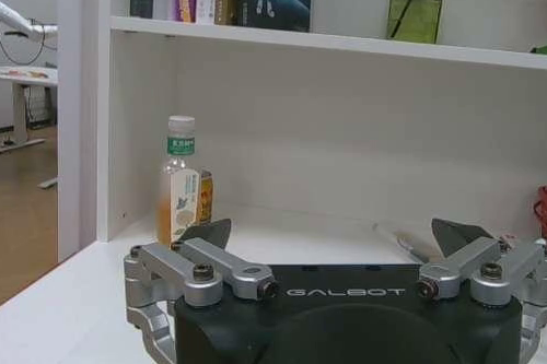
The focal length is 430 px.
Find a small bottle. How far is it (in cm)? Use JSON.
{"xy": [419, 24], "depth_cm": 73.3}
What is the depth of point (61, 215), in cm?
91.3
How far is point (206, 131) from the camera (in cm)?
84.0
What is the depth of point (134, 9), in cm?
64.1
